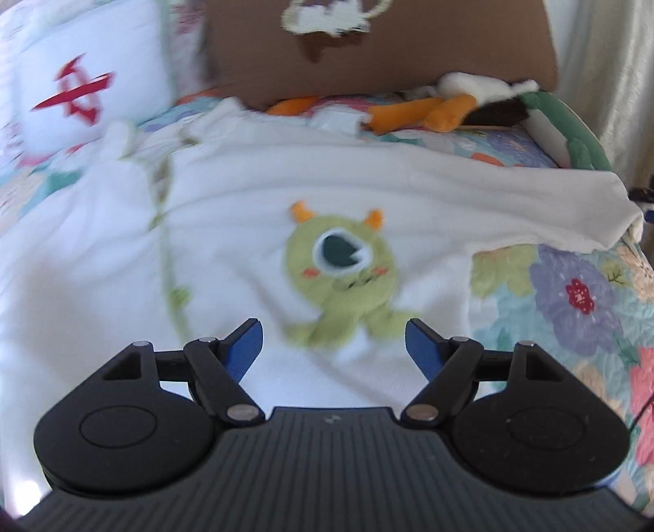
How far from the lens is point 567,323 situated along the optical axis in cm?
23.9

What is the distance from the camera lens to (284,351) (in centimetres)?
20.0

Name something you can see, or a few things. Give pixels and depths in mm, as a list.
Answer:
- floral quilt (581,295): 261 mm

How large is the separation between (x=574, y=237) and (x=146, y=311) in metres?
0.47

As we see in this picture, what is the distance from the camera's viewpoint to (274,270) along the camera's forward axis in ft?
0.79

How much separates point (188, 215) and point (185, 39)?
37.3 cm

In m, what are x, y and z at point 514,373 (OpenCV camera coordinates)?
(0.052, 0.034, 0.069)

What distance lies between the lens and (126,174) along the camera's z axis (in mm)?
289

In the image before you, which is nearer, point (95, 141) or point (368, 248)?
point (368, 248)

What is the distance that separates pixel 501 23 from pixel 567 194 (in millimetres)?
304

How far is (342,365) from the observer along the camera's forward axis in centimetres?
19.8

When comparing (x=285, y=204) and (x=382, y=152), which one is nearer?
(x=285, y=204)

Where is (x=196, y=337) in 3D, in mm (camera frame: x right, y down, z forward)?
(-96, 61, 199)

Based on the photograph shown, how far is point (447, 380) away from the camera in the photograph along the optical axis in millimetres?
74

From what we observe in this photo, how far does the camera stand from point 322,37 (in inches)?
13.73

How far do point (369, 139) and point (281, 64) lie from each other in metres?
0.17

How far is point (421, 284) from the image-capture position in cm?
25.1

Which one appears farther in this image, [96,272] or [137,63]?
[137,63]
